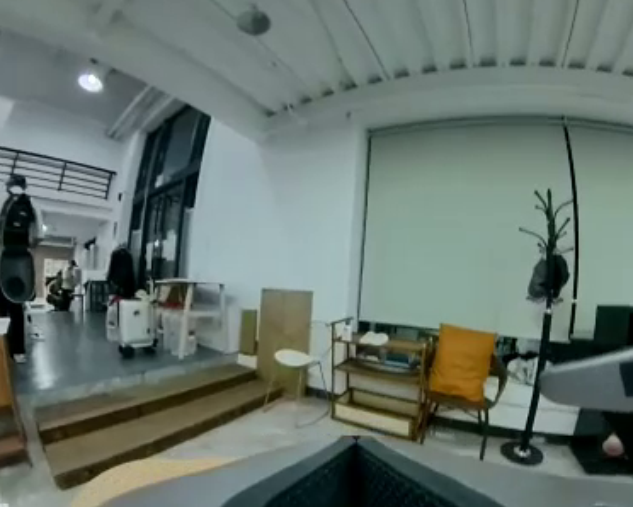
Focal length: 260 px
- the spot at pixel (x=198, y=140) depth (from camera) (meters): 4.4
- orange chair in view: true
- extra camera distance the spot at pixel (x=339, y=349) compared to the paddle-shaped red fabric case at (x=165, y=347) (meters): not visible
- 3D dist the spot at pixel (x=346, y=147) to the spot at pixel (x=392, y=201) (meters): 0.7
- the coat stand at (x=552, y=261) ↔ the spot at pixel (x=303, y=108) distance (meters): 2.6
